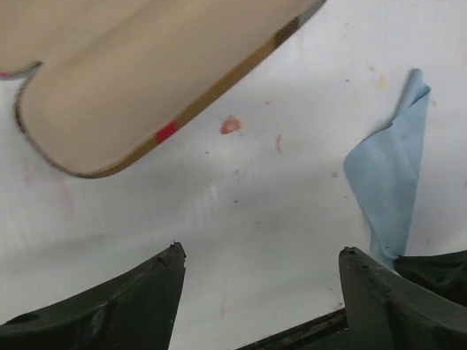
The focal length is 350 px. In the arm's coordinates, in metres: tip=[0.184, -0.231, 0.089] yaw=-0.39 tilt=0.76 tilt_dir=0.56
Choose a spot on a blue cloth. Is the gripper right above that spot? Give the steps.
Blue cloth: at (383, 164)
Where the gripper would land: (209, 212)
Offset right in the image ≈ 0.140 m
Offset up in the image ≈ 0.019 m
Image right, in the arm's axes = (cos(yaw), sin(yaw)) = (cos(-0.39), sin(-0.39)) = (0.925, -0.380)
Image up, in the arm's axes = (-sin(yaw), cos(yaw)) = (0.380, 0.925)
Move = offset right × image right + offset up × image up = 0.140 × (0.925, -0.380) + 0.019 × (0.380, 0.925) = (0.137, -0.036) m
New position = tip + move = (0.184, -0.231) + (0.137, -0.036) = (0.321, -0.267) m
Distance to move = √(0.137² + (-0.036)²) = 0.142 m
Lined up (within 0.02 m)? 0.142 ≥ 0.02, so no
